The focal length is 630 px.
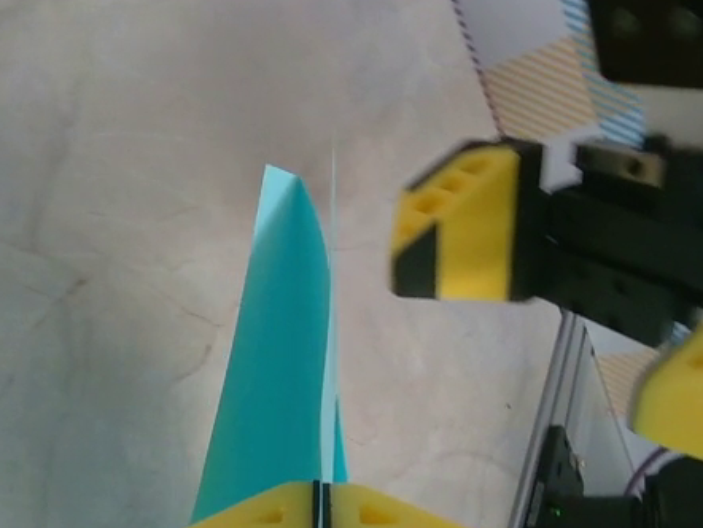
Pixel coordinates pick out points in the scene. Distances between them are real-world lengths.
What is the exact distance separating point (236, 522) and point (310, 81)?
278 millimetres

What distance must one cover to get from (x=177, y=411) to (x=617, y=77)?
0.174m

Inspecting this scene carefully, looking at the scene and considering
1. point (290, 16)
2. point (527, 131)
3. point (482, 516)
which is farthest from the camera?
point (527, 131)

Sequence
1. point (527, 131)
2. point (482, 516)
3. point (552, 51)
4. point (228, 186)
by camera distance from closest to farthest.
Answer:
point (228, 186)
point (482, 516)
point (552, 51)
point (527, 131)

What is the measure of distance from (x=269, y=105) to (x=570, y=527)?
34.3 centimetres

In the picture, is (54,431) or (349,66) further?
(349,66)

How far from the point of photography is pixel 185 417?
0.667 feet

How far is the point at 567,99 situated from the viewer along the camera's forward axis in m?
0.637

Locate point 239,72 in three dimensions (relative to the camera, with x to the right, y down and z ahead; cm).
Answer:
(-4.9, -8.4, 27.3)

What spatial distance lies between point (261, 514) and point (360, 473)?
214 mm

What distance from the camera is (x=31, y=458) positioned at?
15.7 cm

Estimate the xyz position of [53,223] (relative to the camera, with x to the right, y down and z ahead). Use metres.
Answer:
(-0.087, -0.012, 0.178)

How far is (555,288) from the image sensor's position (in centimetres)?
24.6

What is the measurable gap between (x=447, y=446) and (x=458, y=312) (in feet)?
0.308

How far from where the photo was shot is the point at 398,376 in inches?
13.04

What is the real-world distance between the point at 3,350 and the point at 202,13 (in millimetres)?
166

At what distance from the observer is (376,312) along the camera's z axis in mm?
326

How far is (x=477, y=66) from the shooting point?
0.657 meters

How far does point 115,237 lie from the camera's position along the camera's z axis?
0.644ft

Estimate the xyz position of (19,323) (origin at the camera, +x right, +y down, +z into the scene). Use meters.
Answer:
(-0.089, 0.016, 0.163)

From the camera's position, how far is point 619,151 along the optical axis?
0.219 meters

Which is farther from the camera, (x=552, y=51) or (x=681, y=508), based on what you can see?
(x=552, y=51)

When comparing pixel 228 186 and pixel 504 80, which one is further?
pixel 504 80
